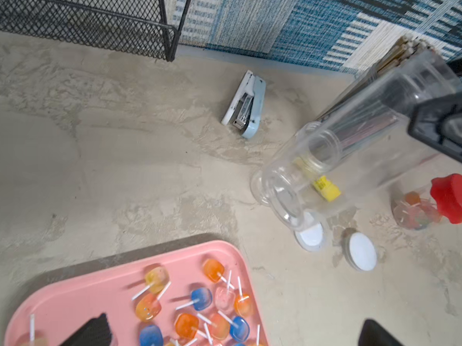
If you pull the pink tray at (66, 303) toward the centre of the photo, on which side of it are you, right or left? right
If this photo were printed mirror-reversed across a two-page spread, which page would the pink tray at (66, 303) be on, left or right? right
